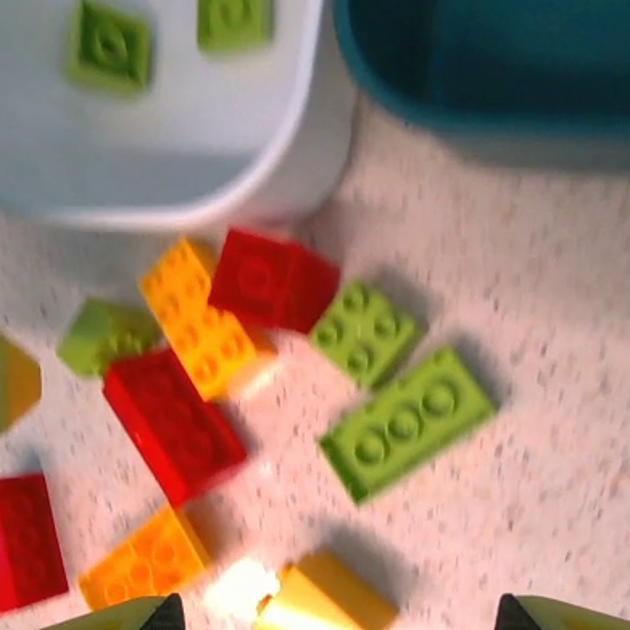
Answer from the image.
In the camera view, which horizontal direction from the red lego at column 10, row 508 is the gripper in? right
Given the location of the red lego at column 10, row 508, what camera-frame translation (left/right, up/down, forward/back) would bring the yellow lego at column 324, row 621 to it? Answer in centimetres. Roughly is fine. left by 15 centimeters / up by 3 centimeters / forward by 8 centimeters
